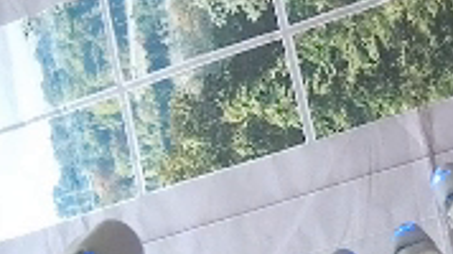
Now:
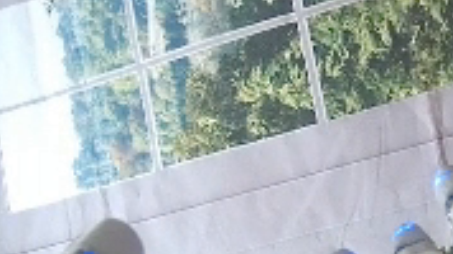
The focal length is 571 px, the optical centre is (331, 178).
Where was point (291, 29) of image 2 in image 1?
[277, 46]
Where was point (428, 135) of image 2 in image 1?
[420, 152]
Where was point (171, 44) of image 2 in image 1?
[154, 65]
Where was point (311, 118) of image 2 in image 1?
[299, 137]
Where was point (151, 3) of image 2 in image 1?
[132, 24]
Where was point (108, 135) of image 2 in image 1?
[89, 161]
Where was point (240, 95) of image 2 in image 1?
[225, 115]
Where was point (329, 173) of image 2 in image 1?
[319, 194]
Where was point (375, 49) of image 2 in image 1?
[362, 65]
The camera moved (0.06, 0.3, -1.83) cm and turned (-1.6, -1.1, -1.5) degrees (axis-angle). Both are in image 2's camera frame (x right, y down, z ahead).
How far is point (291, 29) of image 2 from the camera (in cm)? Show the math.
In image 1: (277, 46)
Lens distortion: small, but non-square pixels can throw off triangulation
Depth ≈ 62.8 cm
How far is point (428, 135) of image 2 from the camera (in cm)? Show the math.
In image 1: (420, 152)
Lens distortion: small
Without the rotation = (420, 152) rotated by (1.6, 1.1, 1.5) degrees = (432, 138)
Shift in x = 432 - 428 = 4 px, too small to triangulate
Depth ≈ 59.3 cm
